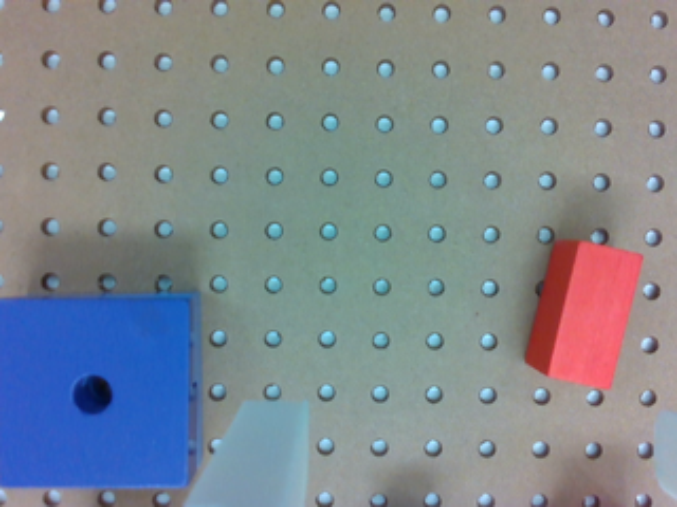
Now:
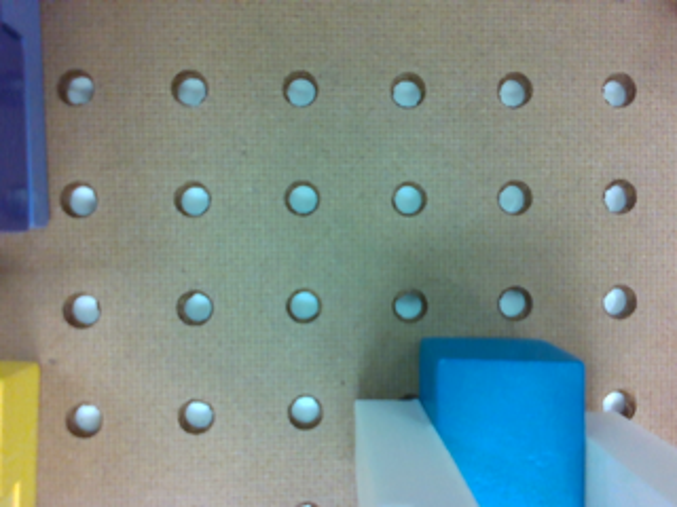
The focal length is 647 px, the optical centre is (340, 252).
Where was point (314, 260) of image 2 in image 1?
[330, 478]
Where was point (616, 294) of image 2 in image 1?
[485, 497]
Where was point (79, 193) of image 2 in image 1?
[216, 441]
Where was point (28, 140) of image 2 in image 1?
[198, 427]
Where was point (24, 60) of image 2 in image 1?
[197, 391]
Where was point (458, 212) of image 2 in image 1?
[404, 455]
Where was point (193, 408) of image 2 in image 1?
out of view
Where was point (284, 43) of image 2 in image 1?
[319, 370]
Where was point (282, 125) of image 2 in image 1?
[316, 410]
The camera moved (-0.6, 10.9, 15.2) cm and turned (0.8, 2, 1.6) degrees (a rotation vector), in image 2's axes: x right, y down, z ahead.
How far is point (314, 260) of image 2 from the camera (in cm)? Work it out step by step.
In image 1: (330, 478)
Lens distortion: small
Without the rotation = (330, 478) rotated by (-0.8, -2, -1.6) degrees = (314, 489)
Parallax in y = 489 - 260 = 229 px
Pixels from centre = 489 - 252 = 237 px
Depth = (focal length * move down - pixels from centre * move ahead) / parallax = (647 * 10.9 - 237 * 15.2) / 229 = (7052.3 - 3602.4) / 229 = 3449.9 / 229 = 15.1 cm
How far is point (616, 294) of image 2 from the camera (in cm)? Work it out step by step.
In image 1: (485, 497)
Lens distortion: small
Without the rotation = (485, 497) rotated by (-0.8, -2, -1.6) degrees = (469, 502)
Parallax in y = 502 - 294 = 208 px
Pixels from centre = 502 - 252 = 250 px
Depth = (focal length * move down - pixels from centre * move ahead) / parallax = (647 * 10.9 - 250 * 15.2) / 208 = (7052.3 - 3800) / 208 = 3252.3 / 208 = 15.6 cm
